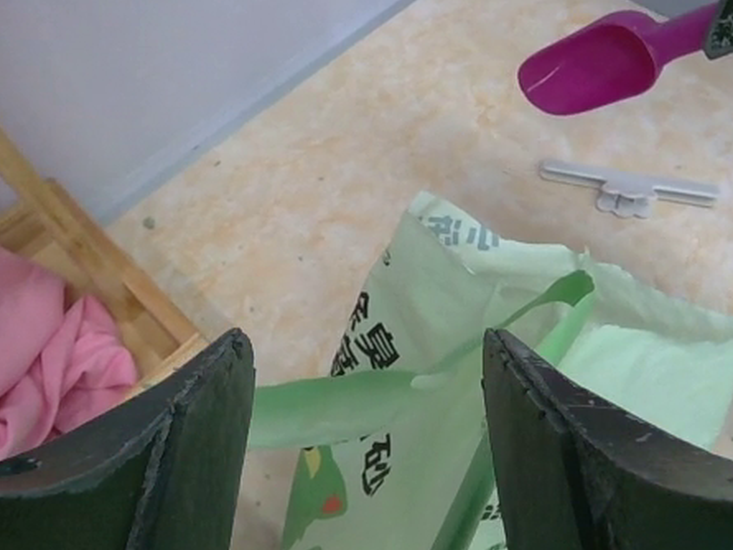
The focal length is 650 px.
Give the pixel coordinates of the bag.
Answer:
(442,437)

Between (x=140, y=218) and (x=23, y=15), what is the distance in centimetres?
19.4

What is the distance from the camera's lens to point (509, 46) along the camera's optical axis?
26.36 inches

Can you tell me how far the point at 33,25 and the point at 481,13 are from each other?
450 millimetres

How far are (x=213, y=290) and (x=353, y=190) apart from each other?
0.510 feet

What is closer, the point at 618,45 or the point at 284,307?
the point at 618,45

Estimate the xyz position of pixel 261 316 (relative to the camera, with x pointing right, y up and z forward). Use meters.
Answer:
(-0.087, -0.034, 0.532)

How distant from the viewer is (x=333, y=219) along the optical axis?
0.576 meters

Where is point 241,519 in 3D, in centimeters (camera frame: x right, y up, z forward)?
(-8.8, -17.1, 45.1)

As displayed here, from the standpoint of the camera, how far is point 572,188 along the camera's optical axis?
57.0 cm

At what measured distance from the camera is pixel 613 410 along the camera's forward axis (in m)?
0.097

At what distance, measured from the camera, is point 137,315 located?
527 mm

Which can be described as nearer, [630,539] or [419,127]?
[630,539]

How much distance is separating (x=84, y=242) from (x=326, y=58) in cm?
35.5

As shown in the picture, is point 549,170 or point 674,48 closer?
point 674,48

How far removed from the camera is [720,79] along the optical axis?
62.1 centimetres

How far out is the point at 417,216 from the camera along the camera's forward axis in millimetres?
272

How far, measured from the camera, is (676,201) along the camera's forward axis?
55.3cm
